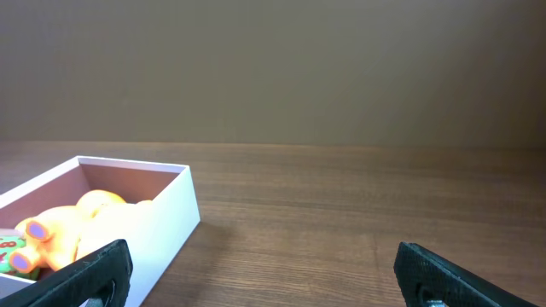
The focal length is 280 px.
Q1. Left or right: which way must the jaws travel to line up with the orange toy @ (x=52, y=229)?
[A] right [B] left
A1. [B]

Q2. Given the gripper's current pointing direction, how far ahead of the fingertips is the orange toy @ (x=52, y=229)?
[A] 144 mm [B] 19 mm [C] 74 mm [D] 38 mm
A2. [A]

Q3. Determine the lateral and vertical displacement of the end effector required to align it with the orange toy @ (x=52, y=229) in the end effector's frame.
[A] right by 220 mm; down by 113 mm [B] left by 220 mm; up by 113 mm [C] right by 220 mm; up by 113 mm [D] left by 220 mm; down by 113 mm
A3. [D]

